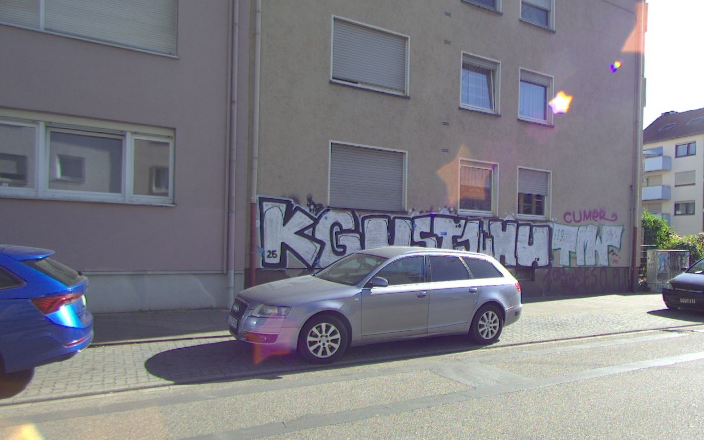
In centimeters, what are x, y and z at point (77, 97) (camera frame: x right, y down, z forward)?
(-484, -207, 926)

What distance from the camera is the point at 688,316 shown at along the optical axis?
10382 mm

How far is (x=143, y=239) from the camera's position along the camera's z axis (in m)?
9.57

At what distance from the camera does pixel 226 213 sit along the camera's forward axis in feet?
33.4

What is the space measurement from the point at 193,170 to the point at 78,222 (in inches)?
84.7

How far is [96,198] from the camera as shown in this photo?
928cm

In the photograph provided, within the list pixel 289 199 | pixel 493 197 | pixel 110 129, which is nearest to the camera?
pixel 110 129

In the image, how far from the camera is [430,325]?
7156mm

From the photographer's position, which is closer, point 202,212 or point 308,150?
point 202,212

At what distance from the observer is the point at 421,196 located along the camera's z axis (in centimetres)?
1237

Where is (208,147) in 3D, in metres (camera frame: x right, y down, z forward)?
(-2.83, -1.38, 10.12)

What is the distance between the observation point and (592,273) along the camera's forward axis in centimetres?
1530

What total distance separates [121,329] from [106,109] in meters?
3.97

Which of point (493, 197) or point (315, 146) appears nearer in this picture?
point (315, 146)

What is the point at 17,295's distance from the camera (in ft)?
16.8

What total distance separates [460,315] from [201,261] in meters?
5.36

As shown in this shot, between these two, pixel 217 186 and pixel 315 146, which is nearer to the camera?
pixel 217 186

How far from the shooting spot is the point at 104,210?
9321mm

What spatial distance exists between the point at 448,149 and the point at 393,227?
261 centimetres

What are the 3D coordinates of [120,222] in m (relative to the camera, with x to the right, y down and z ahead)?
(-4.24, 0.05, 9.45)

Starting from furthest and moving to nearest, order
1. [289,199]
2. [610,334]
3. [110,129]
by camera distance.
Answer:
[289,199], [110,129], [610,334]

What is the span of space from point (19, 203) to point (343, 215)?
602cm

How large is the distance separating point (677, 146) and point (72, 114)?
5297 centimetres
